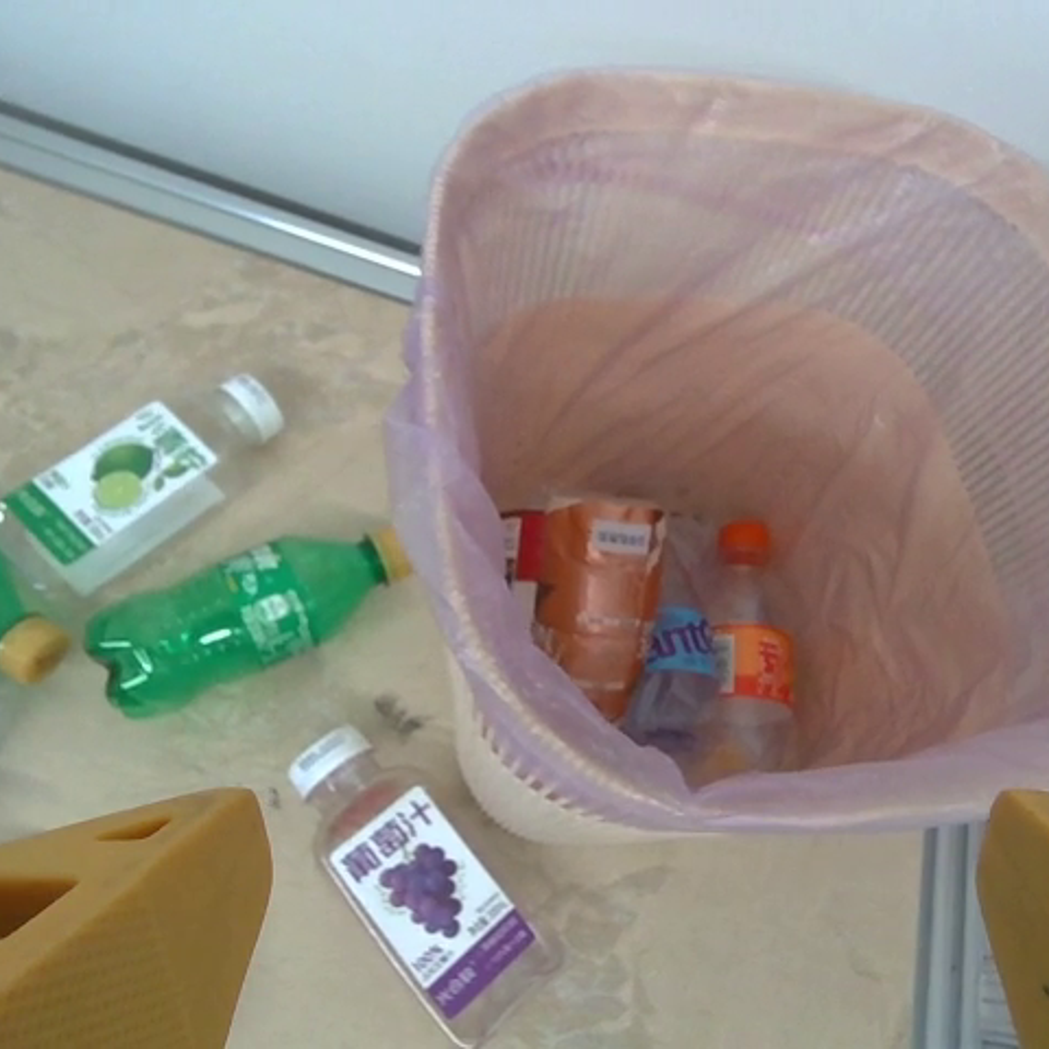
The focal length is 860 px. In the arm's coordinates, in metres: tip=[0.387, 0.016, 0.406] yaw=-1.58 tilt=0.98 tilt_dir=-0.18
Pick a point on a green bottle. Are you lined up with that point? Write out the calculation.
Green bottle: pixel (269, 602)
Going straight down, the gripper lands at: (437, 939)
Offset right in the image ≈ -0.099 m
Offset up in the image ≈ 0.148 m
Image right, in the arm's axes = (cos(yaw), sin(yaw)) = (cos(-1.58), sin(-1.58)) = (-0.009, -1.000)
Image up, in the arm's axes = (-sin(yaw), cos(yaw)) = (1.000, -0.009)
Move = offset right × image right + offset up × image up = -0.099 × (-0.009, -1.000) + 0.148 × (1.000, -0.009) = (0.149, 0.098) m
Goal = tip + move = (0.387, 0.016) + (0.149, 0.098) = (0.536, 0.114) m
Length of the move = √(0.149² + 0.098²) = 0.178 m
Lined up (within 0.02 m)? 0.178 ≥ 0.02, so no
